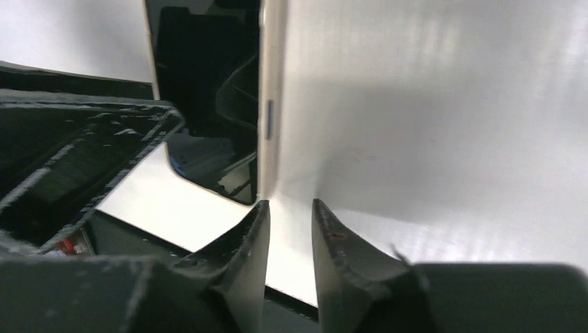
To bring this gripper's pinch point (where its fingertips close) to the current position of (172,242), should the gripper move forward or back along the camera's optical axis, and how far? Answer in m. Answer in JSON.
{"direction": "forward", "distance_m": 0.096}

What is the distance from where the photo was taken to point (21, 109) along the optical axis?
0.109 metres

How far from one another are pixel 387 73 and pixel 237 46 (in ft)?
0.215

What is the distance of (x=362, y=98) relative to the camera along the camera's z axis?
119 mm

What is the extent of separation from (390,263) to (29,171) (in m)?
0.135

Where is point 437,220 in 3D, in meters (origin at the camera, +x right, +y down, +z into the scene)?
(0.059, 0.021, 0.122)

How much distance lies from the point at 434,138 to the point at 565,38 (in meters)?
0.044

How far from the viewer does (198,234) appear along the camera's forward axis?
220 mm

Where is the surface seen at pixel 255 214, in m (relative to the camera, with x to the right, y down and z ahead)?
(-0.016, 0.018, 0.119)

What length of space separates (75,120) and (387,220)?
138mm

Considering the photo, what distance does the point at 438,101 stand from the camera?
10.5 centimetres

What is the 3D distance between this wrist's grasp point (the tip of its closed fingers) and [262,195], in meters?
0.022

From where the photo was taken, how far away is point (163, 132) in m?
0.142

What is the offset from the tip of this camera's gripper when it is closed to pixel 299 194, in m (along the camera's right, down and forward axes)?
(0.004, -0.005, 0.005)

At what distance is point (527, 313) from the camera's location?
3.0 centimetres

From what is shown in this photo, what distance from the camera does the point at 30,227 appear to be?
117 mm

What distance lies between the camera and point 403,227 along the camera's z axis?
13.2cm

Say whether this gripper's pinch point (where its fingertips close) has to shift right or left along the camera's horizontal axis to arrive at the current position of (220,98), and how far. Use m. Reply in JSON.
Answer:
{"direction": "left", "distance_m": 0.034}

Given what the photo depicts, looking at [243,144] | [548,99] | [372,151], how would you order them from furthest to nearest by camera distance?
[243,144] → [372,151] → [548,99]

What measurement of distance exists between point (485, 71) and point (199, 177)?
0.149 m

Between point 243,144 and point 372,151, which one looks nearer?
point 372,151

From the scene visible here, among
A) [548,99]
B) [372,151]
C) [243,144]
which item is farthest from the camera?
[243,144]

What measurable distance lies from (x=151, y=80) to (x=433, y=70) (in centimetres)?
15.7

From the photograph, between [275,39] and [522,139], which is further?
[275,39]

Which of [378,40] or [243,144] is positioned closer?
[378,40]

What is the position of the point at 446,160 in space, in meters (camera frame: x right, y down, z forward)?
(0.057, -0.003, 0.112)

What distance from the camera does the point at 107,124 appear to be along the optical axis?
0.127m
